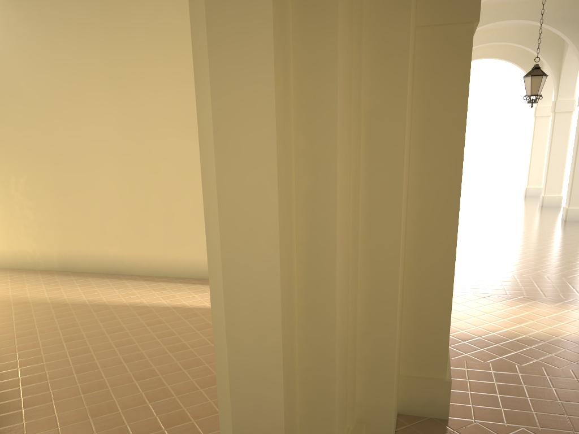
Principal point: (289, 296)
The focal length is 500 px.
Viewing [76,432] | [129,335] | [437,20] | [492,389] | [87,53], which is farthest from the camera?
[87,53]

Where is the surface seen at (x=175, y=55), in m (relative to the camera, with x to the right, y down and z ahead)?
(-2.12, -4.47, 9.17)

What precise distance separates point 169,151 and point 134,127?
34.4 inches

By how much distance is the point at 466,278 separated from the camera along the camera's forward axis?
392 inches

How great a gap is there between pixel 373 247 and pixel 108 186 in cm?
820

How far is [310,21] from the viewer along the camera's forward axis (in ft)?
8.74

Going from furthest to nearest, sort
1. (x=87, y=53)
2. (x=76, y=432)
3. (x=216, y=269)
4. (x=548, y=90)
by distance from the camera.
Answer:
(x=548, y=90) → (x=87, y=53) → (x=76, y=432) → (x=216, y=269)

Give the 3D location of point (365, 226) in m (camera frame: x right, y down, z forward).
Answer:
(0.56, -0.52, 3.67)

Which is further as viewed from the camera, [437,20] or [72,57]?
[72,57]

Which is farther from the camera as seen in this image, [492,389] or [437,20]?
[492,389]

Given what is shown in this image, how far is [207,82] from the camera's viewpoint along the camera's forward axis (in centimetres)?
291

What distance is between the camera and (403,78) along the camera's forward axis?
331 centimetres

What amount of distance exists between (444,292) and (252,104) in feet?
9.33

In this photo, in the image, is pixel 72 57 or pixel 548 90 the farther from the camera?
pixel 548 90

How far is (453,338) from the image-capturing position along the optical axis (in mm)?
6983

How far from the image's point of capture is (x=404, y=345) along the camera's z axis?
4.91m

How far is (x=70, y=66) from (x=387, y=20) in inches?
341

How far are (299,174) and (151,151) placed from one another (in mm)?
7784

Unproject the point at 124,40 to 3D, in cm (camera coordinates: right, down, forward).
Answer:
(-311, -483, 935)

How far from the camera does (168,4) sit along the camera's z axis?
894cm

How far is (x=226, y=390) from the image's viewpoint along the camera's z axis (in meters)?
3.51

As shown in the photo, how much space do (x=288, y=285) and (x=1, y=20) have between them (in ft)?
34.6

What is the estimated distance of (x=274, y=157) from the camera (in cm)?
258
